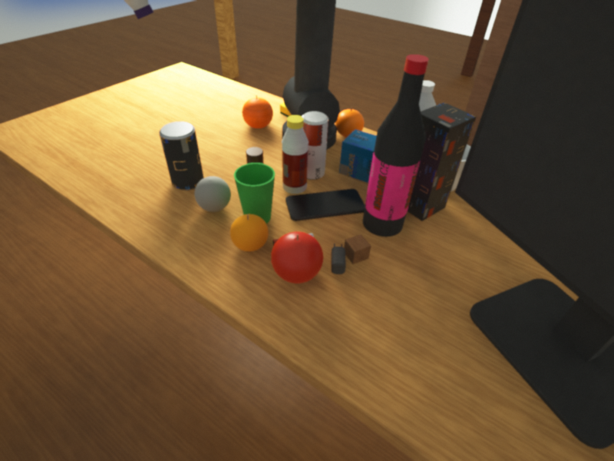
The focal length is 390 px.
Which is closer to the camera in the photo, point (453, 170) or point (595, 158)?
point (595, 158)

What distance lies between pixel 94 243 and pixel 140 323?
57.5cm

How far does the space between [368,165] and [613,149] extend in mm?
441

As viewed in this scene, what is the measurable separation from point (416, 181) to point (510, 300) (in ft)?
0.831

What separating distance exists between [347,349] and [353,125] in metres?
0.571

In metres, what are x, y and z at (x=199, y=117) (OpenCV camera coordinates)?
(-0.283, -0.297, 1.029)

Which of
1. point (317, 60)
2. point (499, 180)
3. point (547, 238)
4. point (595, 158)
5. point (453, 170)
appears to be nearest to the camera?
point (595, 158)

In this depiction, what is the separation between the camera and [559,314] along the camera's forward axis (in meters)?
0.580

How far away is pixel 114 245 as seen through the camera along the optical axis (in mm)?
1871

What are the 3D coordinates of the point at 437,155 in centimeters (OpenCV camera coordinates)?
(21.9, -12.5, 65.1)

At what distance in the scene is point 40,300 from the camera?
162.2cm

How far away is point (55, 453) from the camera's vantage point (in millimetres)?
1203

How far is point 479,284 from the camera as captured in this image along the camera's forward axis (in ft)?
2.072

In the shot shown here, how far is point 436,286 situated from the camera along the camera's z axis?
62.5cm

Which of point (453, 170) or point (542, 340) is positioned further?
point (453, 170)

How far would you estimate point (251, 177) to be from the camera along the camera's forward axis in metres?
0.711

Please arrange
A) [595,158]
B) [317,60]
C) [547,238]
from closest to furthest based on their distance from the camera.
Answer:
[595,158] → [547,238] → [317,60]

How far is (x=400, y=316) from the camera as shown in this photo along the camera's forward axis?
58.2cm

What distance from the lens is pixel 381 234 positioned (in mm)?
707

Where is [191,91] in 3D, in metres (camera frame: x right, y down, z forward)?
(-0.342, -0.412, 1.153)

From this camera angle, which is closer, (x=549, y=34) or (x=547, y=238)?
(x=549, y=34)

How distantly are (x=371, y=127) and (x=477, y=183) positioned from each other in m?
2.334
